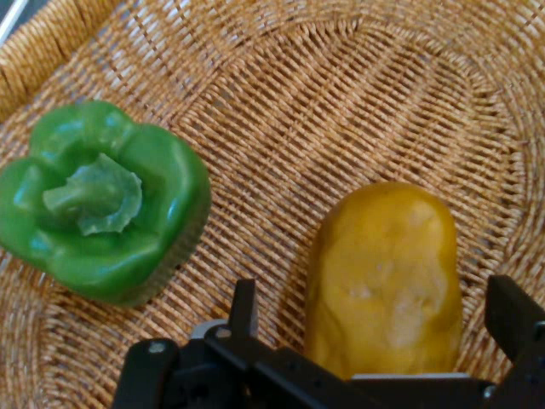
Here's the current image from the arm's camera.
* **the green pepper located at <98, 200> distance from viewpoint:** 7 in.
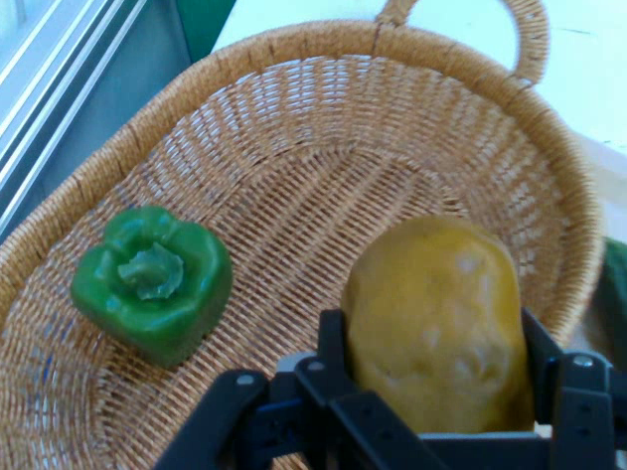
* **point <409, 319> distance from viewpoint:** 6 in.
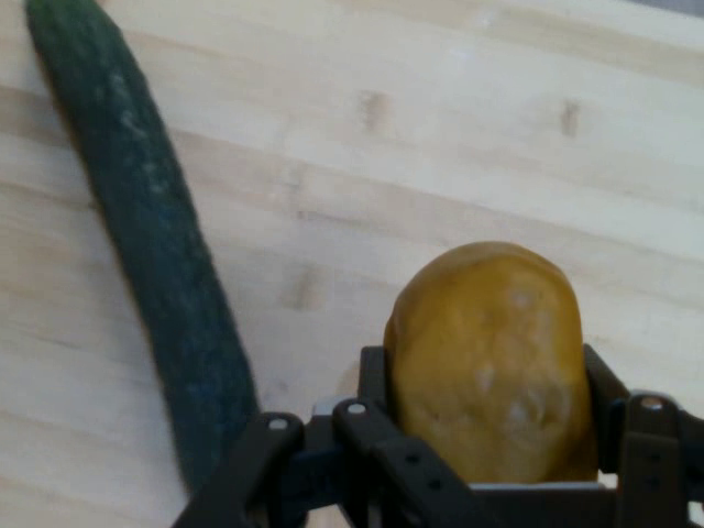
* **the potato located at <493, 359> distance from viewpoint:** 6 in.
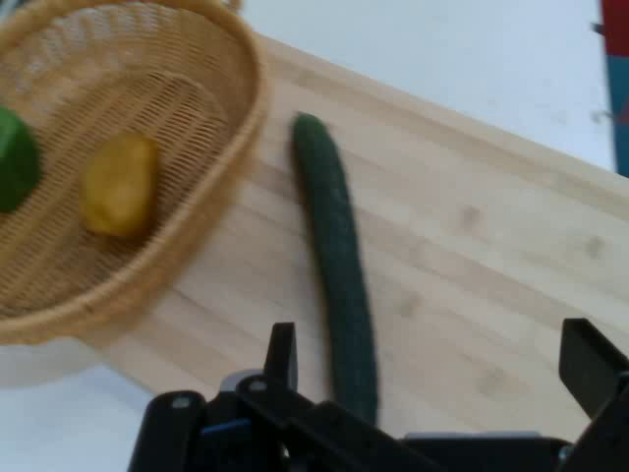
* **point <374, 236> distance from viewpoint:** 19 in.
